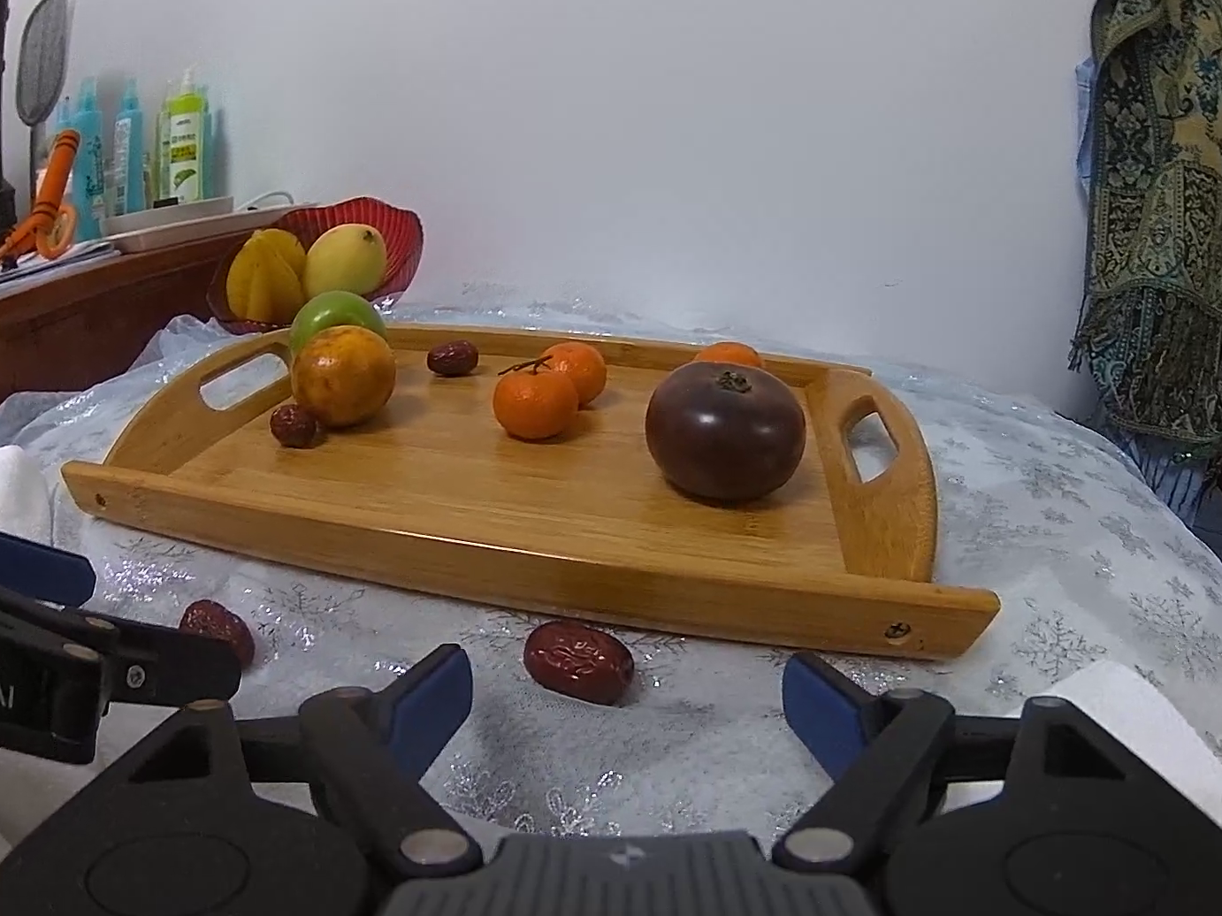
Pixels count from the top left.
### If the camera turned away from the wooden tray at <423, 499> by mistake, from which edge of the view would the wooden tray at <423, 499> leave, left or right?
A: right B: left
B: left

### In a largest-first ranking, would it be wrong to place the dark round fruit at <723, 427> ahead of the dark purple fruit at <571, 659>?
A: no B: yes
A: no

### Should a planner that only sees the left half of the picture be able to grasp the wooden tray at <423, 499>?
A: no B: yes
B: yes

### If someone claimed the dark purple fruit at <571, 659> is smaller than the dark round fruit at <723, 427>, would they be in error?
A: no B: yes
A: no

